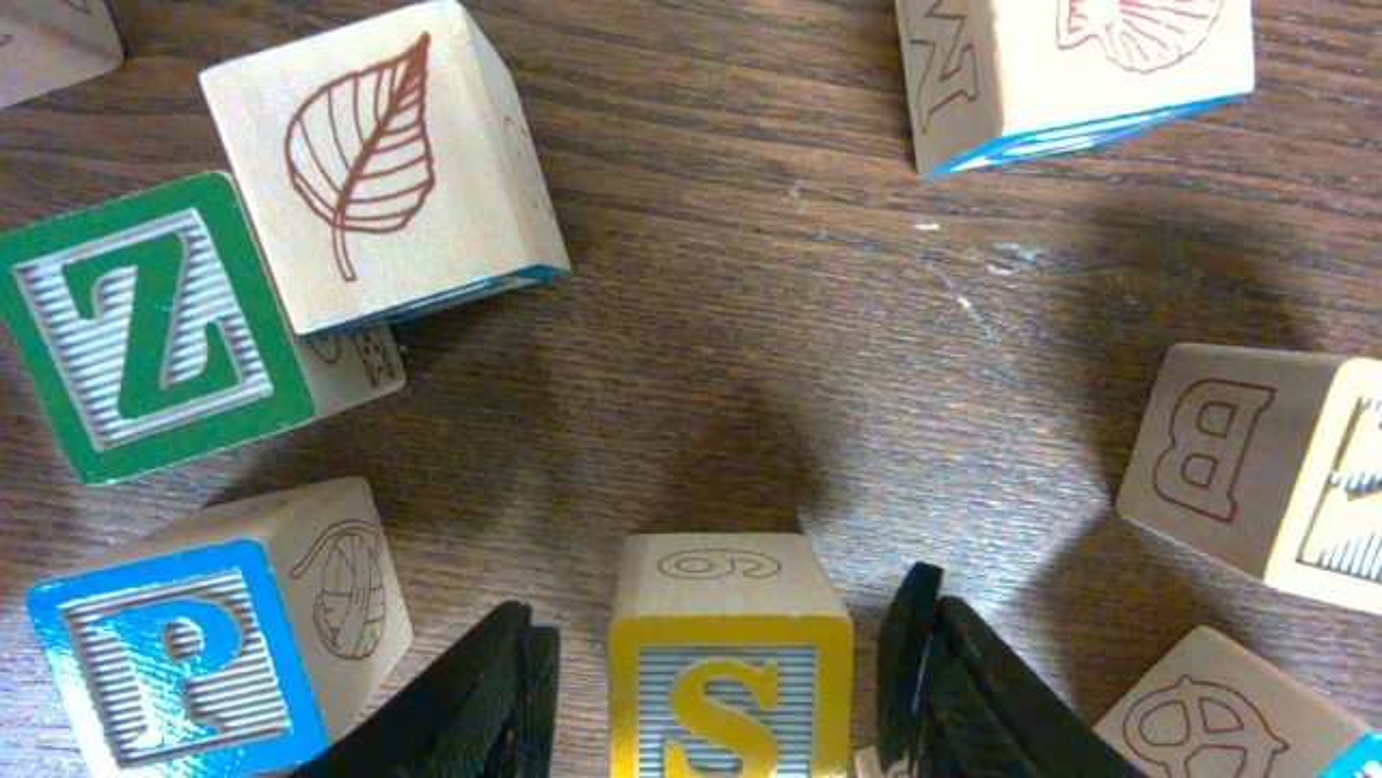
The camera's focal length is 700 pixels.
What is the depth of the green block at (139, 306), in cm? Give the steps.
Actual span ≈ 3.1 cm
Edges: (106, 206), (189, 456)
Apparent span = √((189 − 106)² + (456 − 206)²) = 263 px
Distance = focal length × actual span / apparent span = 700 × 3.1 / 263 = 8.3 cm
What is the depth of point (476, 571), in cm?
12.0
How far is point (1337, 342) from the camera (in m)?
0.12
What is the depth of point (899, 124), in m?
0.11
